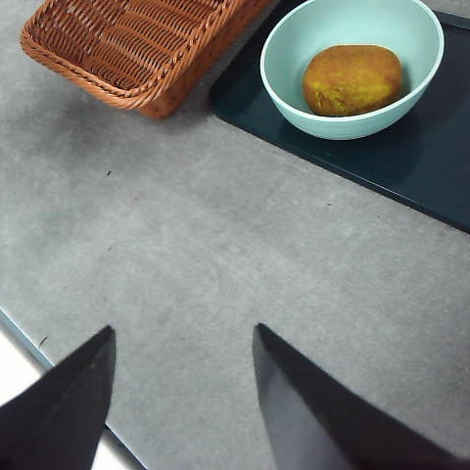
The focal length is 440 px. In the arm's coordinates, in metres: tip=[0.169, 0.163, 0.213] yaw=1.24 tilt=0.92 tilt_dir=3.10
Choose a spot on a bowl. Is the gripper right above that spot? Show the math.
Bowl: at (289, 49)
Spot straight below the gripper: (287, 416)
Error right in the image: about 0.036 m
Error up in the image: about 0.261 m
Image right, in the arm's axes = (cos(yaw), sin(yaw)) = (cos(1.24), sin(1.24)) = (0.325, 0.946)
Image up, in the arm's axes = (-sin(yaw), cos(yaw)) = (-0.946, 0.325)
Move = error right * image right + error up * image up = 0.036 * (0.325, 0.946) + 0.261 * (-0.946, 0.325) = (-0.235, 0.119) m
New position = tip + move = (0.169, 0.163) + (-0.235, 0.119) = (-0.066, 0.282) m
Length of the move = sqrt((-0.235)^2 + 0.119^2) = 0.263 m
Lined up (within 0.02 m)? 0.263 >= 0.02, so no
